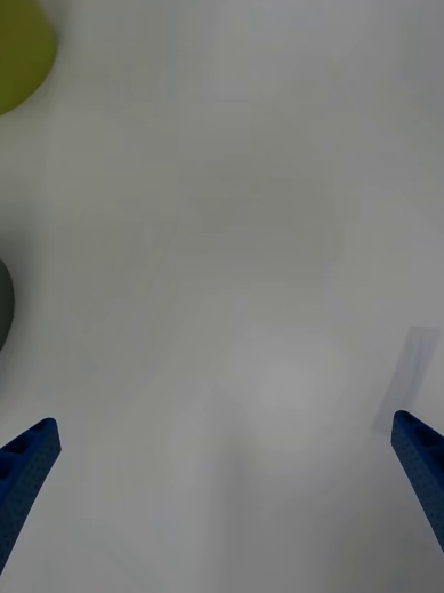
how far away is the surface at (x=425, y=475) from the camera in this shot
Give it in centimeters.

12.1 centimeters

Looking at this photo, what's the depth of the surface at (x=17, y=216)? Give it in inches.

17.8 inches

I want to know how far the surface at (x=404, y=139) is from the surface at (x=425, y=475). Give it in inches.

13.4 inches

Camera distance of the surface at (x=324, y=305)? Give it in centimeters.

35.6 centimeters

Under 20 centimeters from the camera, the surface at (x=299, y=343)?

nope

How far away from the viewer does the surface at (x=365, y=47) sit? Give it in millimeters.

423 millimeters

